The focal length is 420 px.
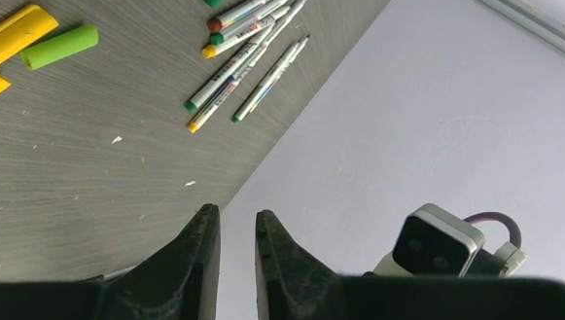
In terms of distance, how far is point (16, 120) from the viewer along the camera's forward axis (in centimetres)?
23.1

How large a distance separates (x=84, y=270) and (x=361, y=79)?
608 millimetres

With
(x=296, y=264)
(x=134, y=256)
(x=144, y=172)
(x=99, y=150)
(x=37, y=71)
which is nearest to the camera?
(x=296, y=264)

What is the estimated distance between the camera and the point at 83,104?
0.273 metres

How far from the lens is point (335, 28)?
65.0 cm

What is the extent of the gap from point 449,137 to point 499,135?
8.5cm

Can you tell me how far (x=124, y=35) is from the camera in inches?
10.39

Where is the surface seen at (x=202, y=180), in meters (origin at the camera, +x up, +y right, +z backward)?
(-0.030, -0.117, -0.603)

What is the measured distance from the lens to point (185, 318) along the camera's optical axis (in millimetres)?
65

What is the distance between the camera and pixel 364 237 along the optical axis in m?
0.828

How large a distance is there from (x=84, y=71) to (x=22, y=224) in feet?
0.452

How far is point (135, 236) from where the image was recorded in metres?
0.527

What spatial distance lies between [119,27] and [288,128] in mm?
607

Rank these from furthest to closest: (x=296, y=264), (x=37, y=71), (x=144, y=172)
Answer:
(x=144, y=172), (x=37, y=71), (x=296, y=264)

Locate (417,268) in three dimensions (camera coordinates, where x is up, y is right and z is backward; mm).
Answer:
(-69, 85, -276)

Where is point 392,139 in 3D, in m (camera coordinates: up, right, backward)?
(0.039, 0.208, -0.829)

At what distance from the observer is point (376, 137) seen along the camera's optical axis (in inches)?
32.80

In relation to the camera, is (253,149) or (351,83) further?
(351,83)

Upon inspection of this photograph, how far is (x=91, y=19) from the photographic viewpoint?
0.232 metres

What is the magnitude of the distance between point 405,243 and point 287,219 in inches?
22.77

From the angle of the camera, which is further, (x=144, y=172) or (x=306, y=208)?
(x=306, y=208)

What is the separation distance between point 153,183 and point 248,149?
255 mm

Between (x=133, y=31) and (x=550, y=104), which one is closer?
(x=133, y=31)
